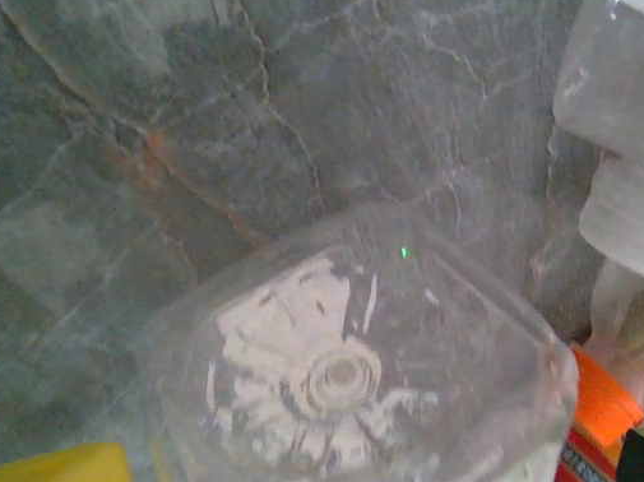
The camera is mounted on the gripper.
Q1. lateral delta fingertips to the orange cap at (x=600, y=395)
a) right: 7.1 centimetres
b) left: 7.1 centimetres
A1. a

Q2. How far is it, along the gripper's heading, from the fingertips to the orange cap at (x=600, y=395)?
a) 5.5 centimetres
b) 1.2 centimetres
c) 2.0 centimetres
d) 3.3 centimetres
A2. a

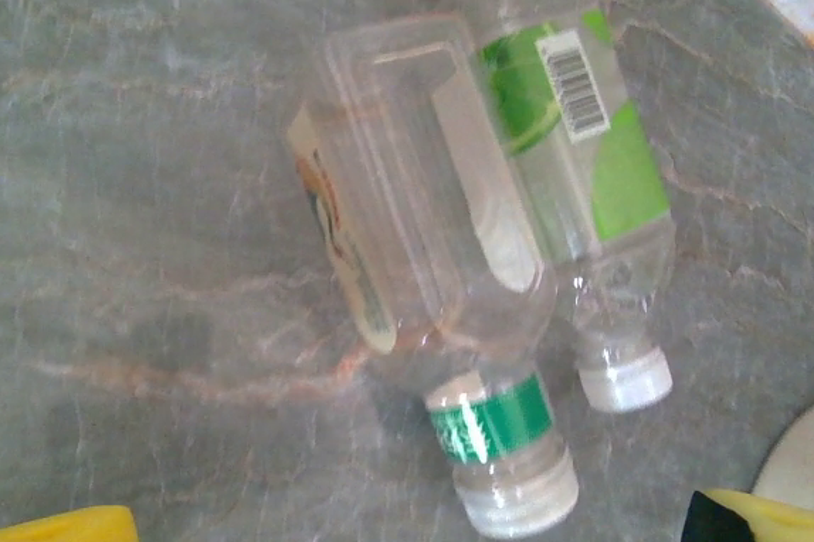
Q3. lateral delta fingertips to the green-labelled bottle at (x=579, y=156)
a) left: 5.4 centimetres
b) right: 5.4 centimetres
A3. b

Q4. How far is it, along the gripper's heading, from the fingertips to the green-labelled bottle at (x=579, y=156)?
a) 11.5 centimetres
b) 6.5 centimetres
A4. a

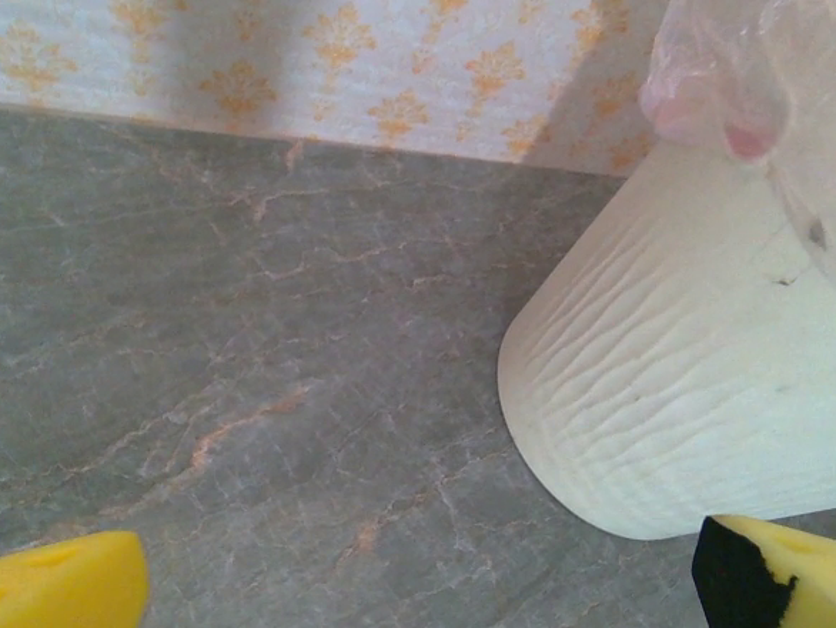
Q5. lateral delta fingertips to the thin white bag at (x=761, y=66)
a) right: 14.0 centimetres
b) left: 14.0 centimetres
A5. a

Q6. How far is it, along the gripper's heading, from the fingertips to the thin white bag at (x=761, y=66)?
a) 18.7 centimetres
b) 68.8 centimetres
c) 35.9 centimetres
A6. a

